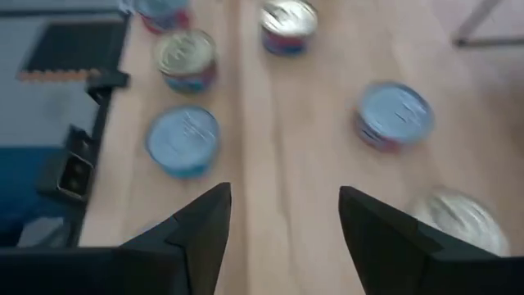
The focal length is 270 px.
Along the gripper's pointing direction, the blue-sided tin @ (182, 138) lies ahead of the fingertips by 19.4 cm.
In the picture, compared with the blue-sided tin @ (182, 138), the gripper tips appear lower.
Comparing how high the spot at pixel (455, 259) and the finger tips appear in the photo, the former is lower.
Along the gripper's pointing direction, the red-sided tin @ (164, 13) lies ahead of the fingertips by 34.8 cm.
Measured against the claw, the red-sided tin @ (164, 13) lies left.
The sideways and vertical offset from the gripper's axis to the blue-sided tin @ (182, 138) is 10.4 cm to the left and 4.1 cm down.
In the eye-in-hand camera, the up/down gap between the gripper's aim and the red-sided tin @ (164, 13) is 10.8 cm up.
